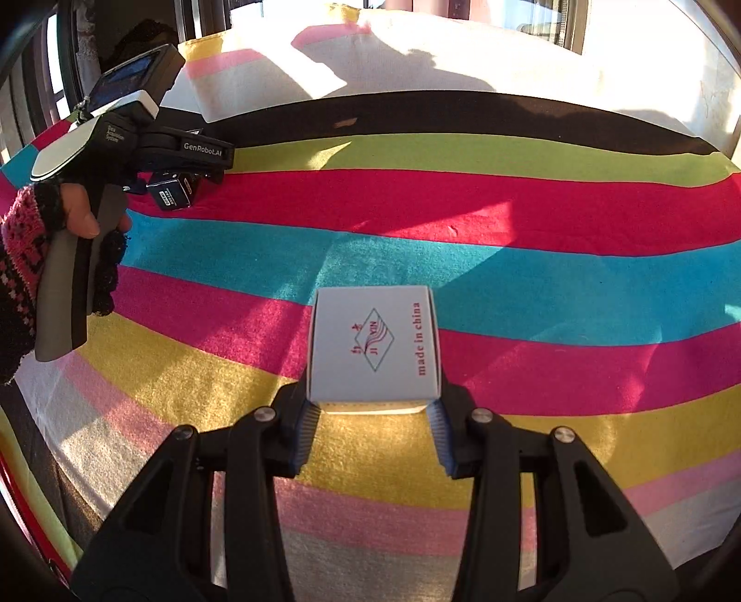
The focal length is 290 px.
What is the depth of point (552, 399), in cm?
10.5
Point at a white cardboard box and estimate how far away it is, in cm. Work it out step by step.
Location: (374, 348)
Endpoints: (308, 351), (438, 348)
Apparent size = sqrt((438 - 308)**2 + (351 - 348)**2) = 130 px
Real size ~ 4.3 cm
Depth = focal length * real size / apparent size = 290 * 4.3 / 130 = 9.6 cm
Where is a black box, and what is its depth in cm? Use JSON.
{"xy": [173, 191], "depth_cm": 18.5}
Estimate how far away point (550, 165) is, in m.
0.180
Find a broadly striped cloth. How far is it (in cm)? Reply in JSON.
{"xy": [580, 255], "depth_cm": 15.6}
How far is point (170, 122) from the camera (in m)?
0.209
